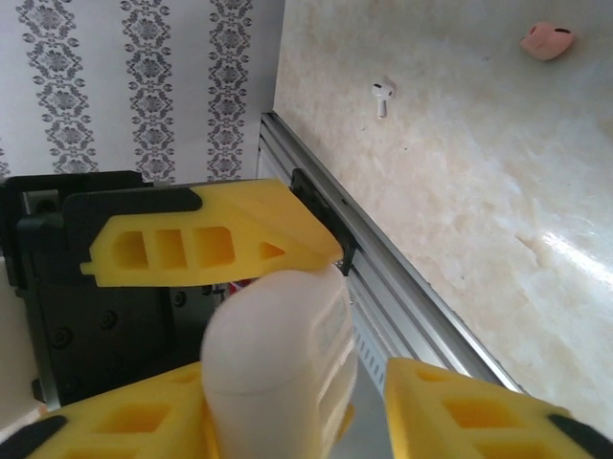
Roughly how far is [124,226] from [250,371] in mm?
55

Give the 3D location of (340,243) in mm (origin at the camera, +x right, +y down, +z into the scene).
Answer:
(41, 12, 454)

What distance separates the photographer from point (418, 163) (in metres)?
0.326

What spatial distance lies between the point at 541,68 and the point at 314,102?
32.8cm

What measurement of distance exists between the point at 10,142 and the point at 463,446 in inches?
30.65

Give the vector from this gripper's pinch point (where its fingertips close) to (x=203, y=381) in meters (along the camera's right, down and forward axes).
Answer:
(-0.021, -0.007, -0.021)

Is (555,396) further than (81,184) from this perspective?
Yes

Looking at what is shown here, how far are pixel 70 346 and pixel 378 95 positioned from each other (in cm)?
32.4

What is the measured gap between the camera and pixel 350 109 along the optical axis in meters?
0.425

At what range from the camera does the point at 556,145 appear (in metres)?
0.214

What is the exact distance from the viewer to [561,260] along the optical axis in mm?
216

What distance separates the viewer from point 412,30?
31.8cm

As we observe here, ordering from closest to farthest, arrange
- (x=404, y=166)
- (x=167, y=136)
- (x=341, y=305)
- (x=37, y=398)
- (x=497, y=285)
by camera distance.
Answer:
(x=341, y=305), (x=37, y=398), (x=497, y=285), (x=404, y=166), (x=167, y=136)

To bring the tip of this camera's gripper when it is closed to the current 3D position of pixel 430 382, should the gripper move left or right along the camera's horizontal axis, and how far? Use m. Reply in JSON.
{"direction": "right", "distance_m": 0.024}

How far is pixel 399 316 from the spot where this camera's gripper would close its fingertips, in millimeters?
292

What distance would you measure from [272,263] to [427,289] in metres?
0.264

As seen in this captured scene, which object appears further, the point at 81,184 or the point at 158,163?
the point at 158,163

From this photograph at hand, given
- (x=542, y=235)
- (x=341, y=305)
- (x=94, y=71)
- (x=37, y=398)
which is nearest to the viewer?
(x=341, y=305)

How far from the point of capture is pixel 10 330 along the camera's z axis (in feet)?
0.366

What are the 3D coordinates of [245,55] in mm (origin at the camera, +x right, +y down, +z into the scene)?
(-109, -317, 668)

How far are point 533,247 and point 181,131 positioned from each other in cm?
63.3

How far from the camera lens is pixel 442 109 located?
0.967ft

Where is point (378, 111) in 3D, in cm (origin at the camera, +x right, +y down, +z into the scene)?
(7.0, -11.9, 36.5)

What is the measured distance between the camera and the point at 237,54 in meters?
0.661

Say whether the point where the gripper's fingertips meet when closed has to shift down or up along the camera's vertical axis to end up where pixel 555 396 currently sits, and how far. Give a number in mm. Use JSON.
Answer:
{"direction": "down", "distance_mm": 63}

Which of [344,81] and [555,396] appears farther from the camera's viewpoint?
[344,81]

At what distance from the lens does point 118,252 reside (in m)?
0.100
